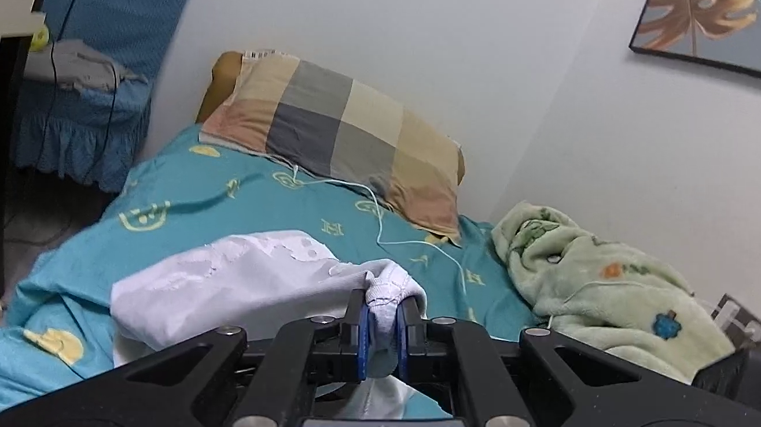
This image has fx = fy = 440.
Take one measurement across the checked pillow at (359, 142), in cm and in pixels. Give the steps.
True size ≈ 68.6 cm
Opposite edges: (232, 91), (459, 183)
Apparent size = √((459 - 232)² + (183 - 91)²) = 245 px
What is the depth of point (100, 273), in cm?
37.7
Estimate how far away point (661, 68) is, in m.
1.044
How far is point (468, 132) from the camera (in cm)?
145.0
